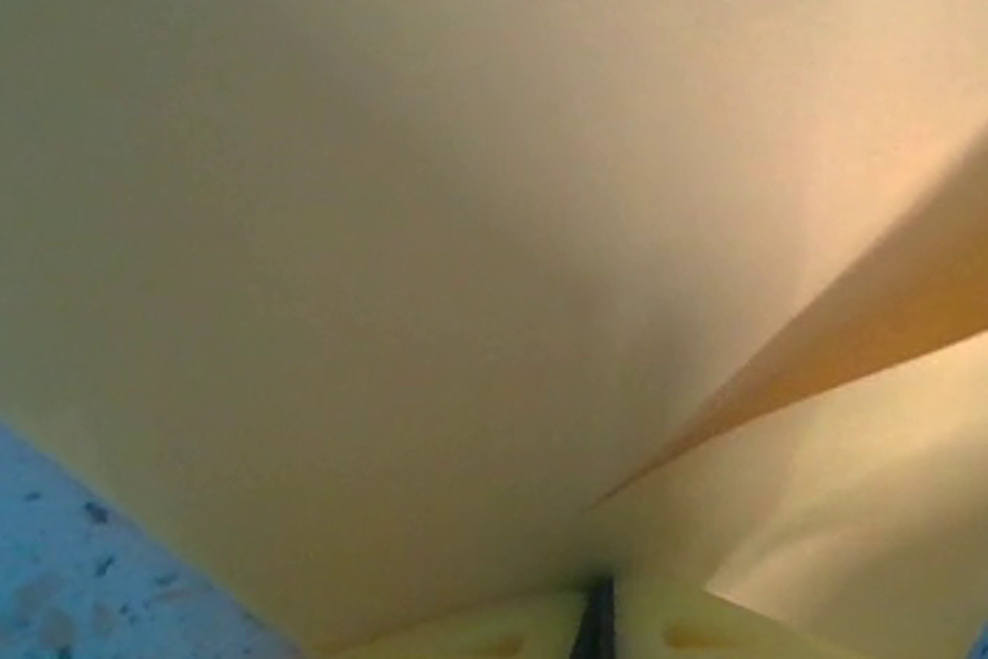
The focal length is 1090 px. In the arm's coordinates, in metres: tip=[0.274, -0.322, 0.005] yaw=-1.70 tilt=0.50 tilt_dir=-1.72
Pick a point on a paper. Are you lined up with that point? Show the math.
Paper: at (517, 65)
Where the gripper would land: (584, 626)
Error right in the image: about -0.005 m
Error up in the image: about 0.052 m
Image right, in the arm's axes = (cos(yaw), sin(yaw)) = (cos(-1.70), sin(-1.70)) = (-0.129, -0.992)
Image up, in the arm's axes = (-sin(yaw), cos(yaw)) = (0.992, -0.129)
Move = error right * image right + error up * image up = -0.005 * (-0.129, -0.992) + 0.052 * (0.992, -0.129) = (0.052, -0.002) m
Target = tip + move = (0.274, -0.322) + (0.052, -0.002) = (0.326, -0.324) m
Length of the move = sqrt(0.052^2 + (-0.002)^2) = 0.052 m
Lined up (within 0.02 m)? 0.052 >= 0.02, so no
